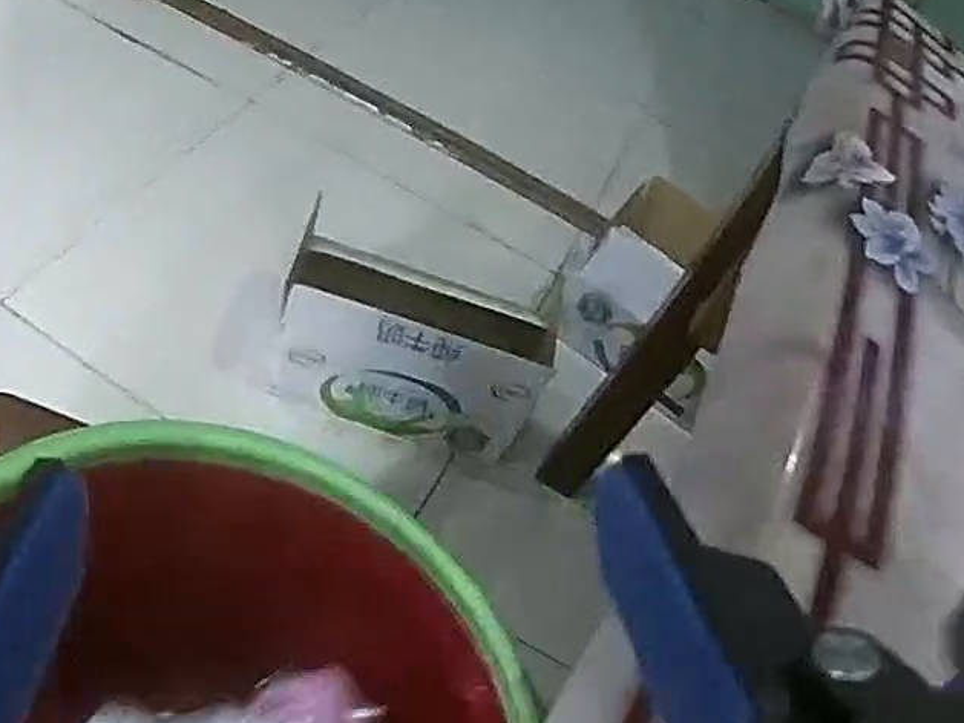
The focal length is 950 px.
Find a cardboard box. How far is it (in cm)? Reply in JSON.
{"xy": [399, 351], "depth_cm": 108.5}
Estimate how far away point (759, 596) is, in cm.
8.5
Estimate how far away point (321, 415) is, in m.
1.179
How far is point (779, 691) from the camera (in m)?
0.071
